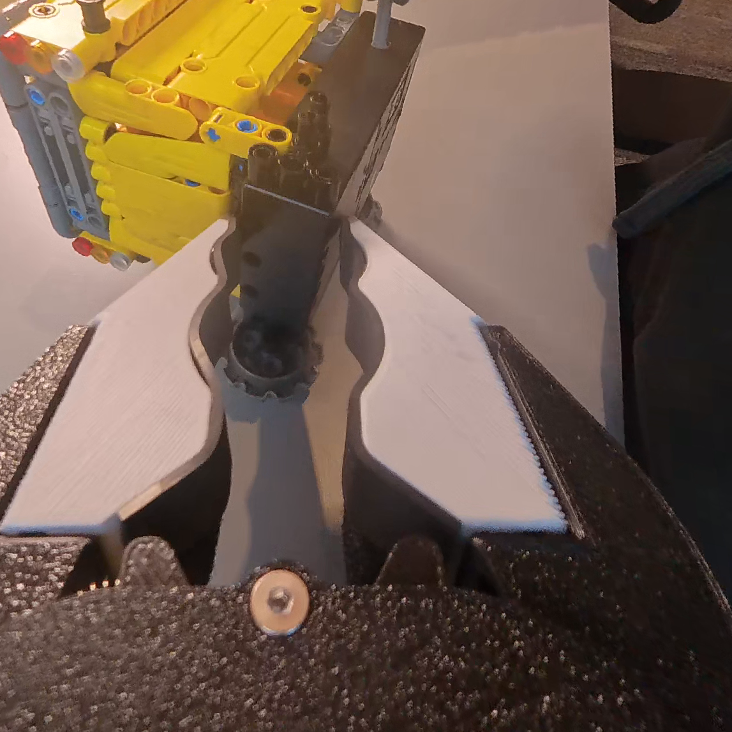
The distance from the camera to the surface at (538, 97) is 0.303 metres.
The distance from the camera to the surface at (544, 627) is 0.059 metres.
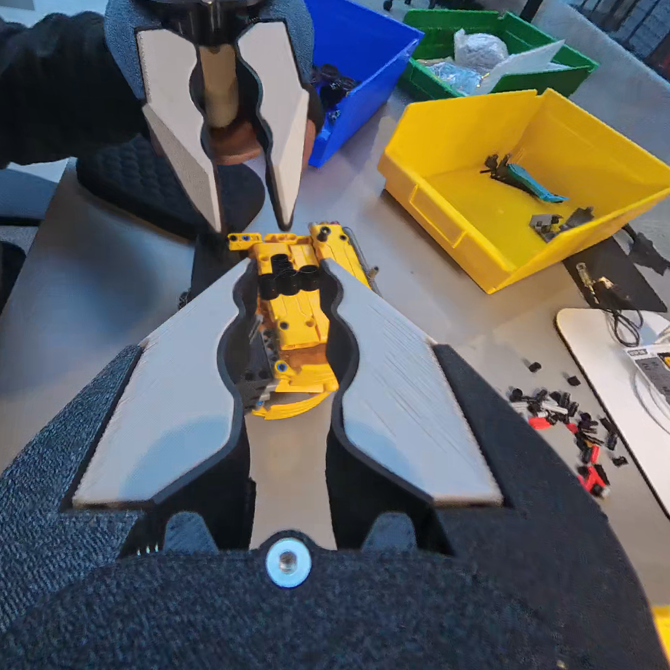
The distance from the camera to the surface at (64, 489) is 0.062 metres.
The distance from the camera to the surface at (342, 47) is 0.613 metres.
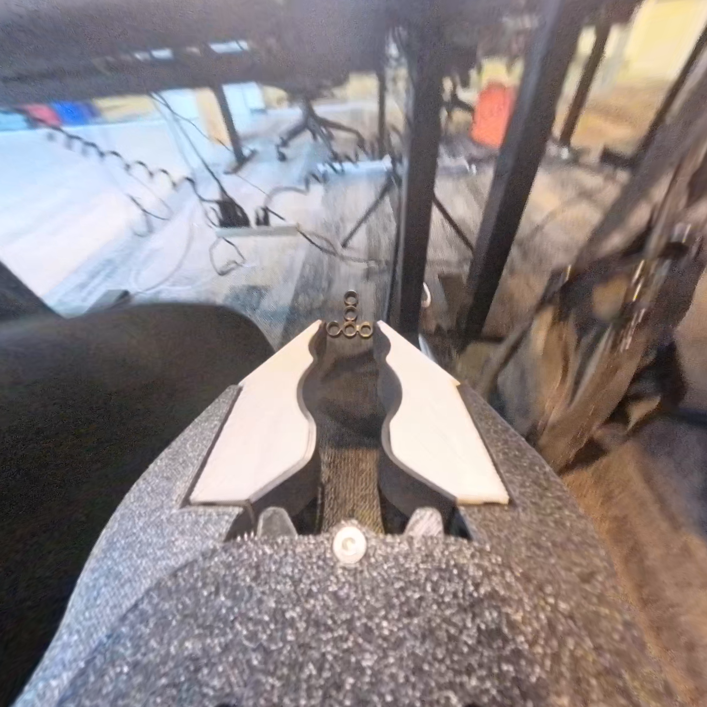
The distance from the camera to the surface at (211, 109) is 1.952 metres.
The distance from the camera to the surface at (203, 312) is 0.214 metres.
